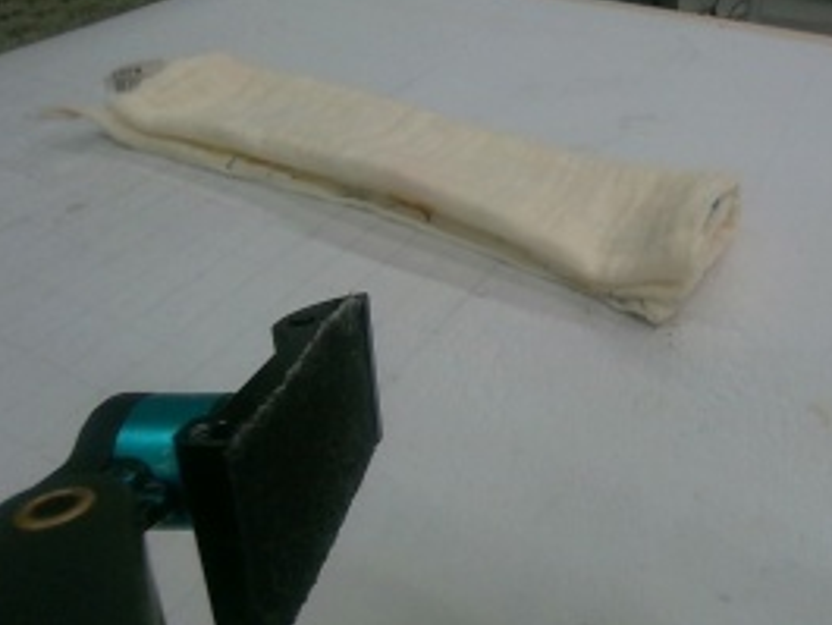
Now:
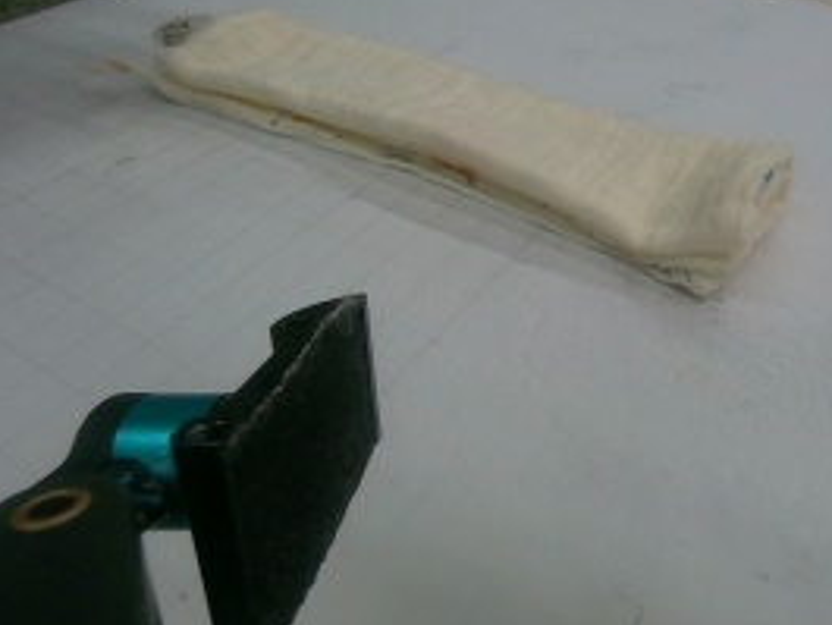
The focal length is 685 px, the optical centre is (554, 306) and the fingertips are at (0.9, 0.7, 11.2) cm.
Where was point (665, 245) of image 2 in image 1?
[619, 275]
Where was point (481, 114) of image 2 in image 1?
[436, 152]
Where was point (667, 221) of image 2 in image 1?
[620, 251]
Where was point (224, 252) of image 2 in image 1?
[180, 297]
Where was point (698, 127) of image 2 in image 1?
[648, 158]
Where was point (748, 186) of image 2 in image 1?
[697, 214]
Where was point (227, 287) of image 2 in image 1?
[183, 331]
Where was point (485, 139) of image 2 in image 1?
[440, 176]
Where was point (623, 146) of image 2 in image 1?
[576, 178]
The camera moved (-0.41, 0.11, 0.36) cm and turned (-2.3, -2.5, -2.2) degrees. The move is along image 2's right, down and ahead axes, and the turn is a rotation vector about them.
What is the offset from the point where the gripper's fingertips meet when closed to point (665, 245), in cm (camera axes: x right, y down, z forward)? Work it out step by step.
Same point in image 1: (619, 275)
Lens distortion: small
With the camera's turn undone = (619, 275) rotated by (2.3, 2.5, 2.2) degrees = (651, 250)
Disparity in x = 651 - 665 = -14 px
Pixels from centre = 651 - 554 = 97 px
Depth = (focal length · move right - pixels from centre · move ahead) / disparity = (685 · (-0.41) - 97 · 0.36) / (-14) = (-280.85 - 34.92) / (-14) = -315.77 / (-14) = 22.6 cm
Right of the camera = (x - centre x) · depth / focal length = (665 - 554) · 22.6 / 685 = 3.7 cm
Down from the camera = (y - centre y) · depth / focal length = (245 - 306) · 22.6 / 685 = -2.0 cm
From the fingertips = (right, down, depth) - fingertips = (3.7, -2.0, 22.6) - (0.9, 0.7, 11.2) = (2.8, -2.7, 11.4) cm
If I closed now, would that point be between the fingertips? no
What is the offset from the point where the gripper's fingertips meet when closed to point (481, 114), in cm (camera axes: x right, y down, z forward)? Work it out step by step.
Same point in image 1: (436, 152)
Lens distortion: small
With the camera's turn undone = (436, 152) rotated by (2.3, 2.5, 2.2) degrees = (472, 120)
Disparity in x = 472 - 481 = -9 px, too small to triangulate
Depth by eye ≈ 28.5 cm
Right of the camera = (x - centre x) · depth / focal length = (481 - 554) · 28.5 / 685 = -3.0 cm
Down from the camera = (y - centre y) · depth / focal length = (114 - 306) · 28.5 / 685 = -8.0 cm
From the fingertips = (right, down, depth) - fingertips = (-3.0, -8.0, 28.5) - (0.9, 0.7, 11.2) = (-3.9, -8.7, 17.3) cm
If I closed now, would that point be between the fingertips? no
